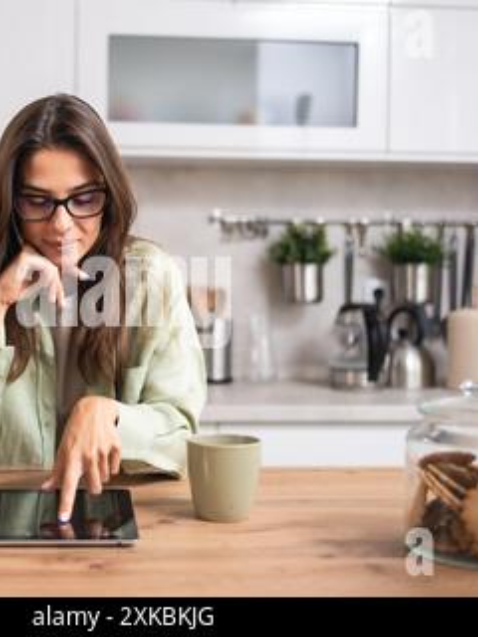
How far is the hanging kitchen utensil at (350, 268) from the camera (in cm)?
298.2
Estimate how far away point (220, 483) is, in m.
1.06
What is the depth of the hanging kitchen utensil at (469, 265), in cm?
295.7
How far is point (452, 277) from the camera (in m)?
2.95
